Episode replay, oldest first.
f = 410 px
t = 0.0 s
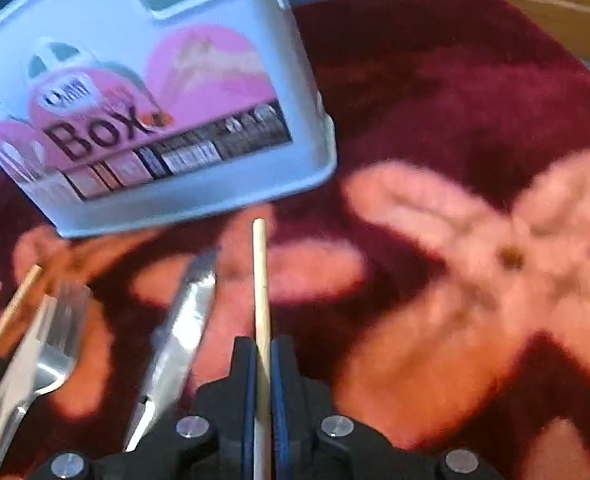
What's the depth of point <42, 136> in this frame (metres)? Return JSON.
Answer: {"answer_m": 0.169}
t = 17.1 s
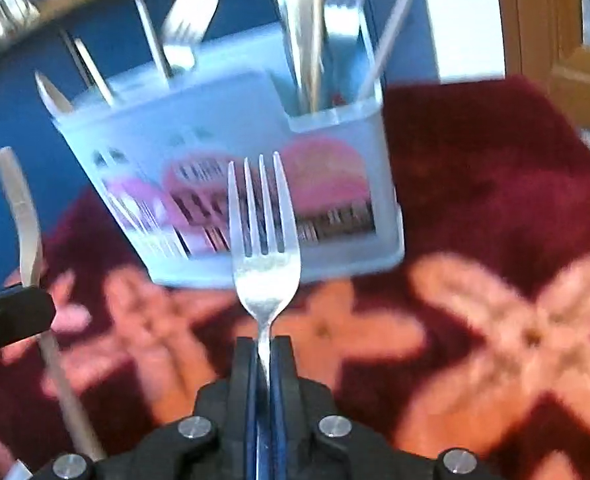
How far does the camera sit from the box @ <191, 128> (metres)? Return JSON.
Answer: {"answer_m": 0.196}
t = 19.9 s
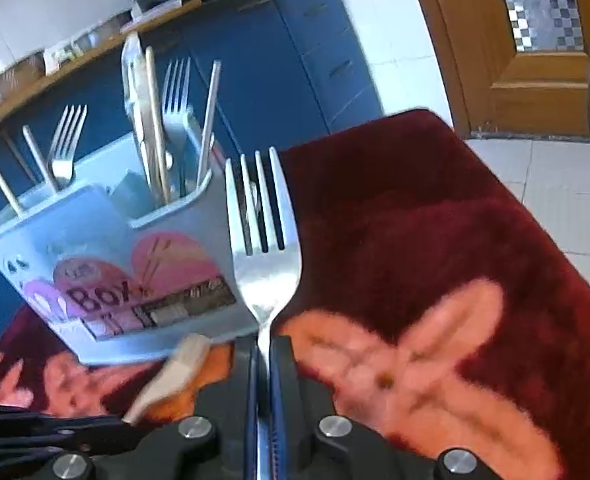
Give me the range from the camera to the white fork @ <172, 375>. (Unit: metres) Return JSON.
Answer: {"answer_m": 0.252}
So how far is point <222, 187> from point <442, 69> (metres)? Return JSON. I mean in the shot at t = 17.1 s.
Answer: {"answer_m": 1.565}
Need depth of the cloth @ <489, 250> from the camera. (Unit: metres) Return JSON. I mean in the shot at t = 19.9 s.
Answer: {"answer_m": 0.245}
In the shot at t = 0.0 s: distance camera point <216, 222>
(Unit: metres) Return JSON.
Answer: {"answer_m": 0.201}
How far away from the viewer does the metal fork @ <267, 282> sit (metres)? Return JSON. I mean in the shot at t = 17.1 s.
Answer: {"answer_m": 0.136}
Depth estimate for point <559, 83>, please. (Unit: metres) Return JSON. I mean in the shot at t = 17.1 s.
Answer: {"answer_m": 1.142}
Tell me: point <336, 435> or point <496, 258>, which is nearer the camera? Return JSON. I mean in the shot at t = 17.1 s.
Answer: {"answer": "point <336, 435>"}
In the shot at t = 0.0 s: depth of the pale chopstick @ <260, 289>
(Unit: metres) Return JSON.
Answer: {"answer_m": 0.127}
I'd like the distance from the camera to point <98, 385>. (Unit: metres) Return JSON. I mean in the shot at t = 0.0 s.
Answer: {"answer_m": 0.148}
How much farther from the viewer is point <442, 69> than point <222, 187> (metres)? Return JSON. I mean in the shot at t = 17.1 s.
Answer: {"answer_m": 1.259}
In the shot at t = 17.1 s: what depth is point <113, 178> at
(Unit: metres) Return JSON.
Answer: {"answer_m": 0.231}
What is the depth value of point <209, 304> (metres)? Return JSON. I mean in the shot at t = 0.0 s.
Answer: {"answer_m": 0.161}
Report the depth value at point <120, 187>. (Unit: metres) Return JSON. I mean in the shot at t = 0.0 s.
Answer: {"answer_m": 0.199}
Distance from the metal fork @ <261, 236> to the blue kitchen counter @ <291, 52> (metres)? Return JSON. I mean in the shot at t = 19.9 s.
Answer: {"answer_m": 1.153}
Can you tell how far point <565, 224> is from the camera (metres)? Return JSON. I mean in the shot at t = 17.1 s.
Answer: {"answer_m": 0.231}
